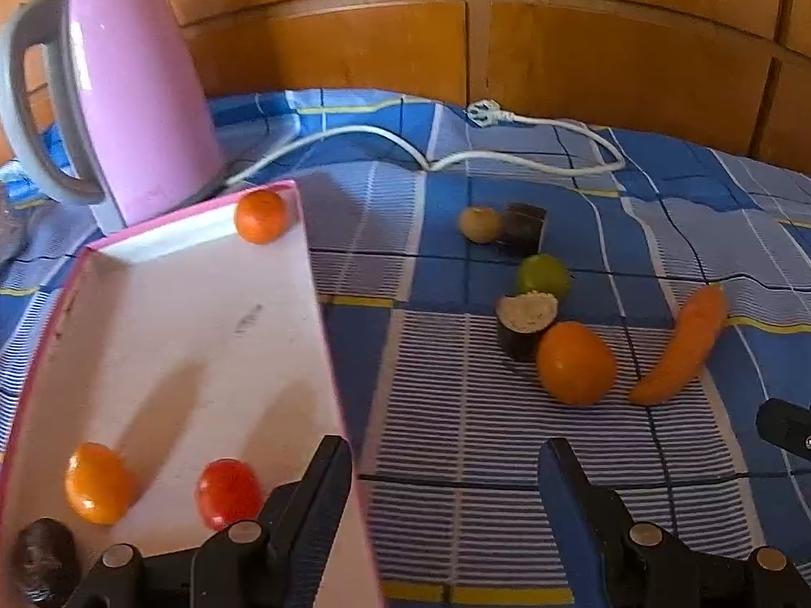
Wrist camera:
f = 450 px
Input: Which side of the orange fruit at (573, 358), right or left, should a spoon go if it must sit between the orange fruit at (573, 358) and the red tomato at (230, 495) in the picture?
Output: Left.
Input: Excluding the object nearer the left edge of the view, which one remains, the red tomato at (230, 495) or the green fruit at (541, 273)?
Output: The green fruit.
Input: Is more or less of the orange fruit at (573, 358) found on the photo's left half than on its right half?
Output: Less.
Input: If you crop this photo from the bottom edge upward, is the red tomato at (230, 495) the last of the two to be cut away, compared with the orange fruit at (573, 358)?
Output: No.
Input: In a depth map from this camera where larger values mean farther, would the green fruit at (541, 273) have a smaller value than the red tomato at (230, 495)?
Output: No.
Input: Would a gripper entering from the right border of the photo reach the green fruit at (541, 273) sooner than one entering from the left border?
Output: Yes.
